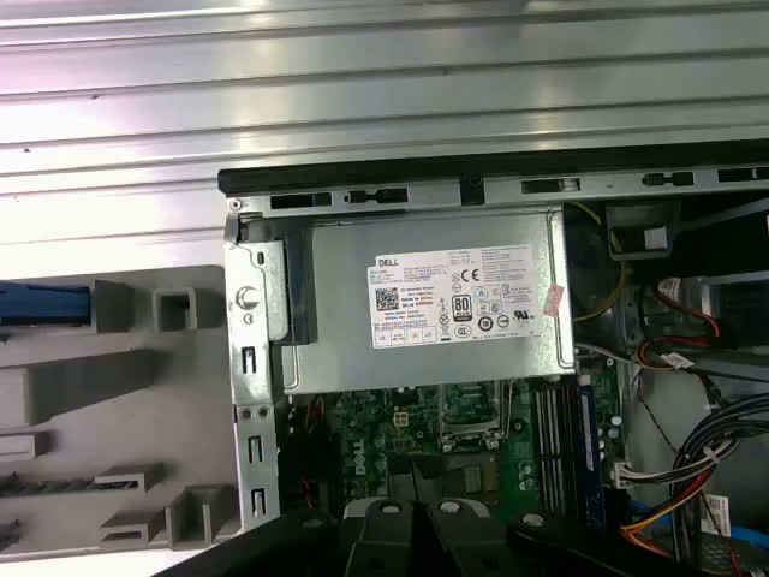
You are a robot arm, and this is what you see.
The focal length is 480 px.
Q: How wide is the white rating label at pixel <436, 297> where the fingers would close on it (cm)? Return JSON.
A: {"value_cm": 4.2}
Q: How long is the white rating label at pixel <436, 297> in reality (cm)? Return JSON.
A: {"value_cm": 7.6}
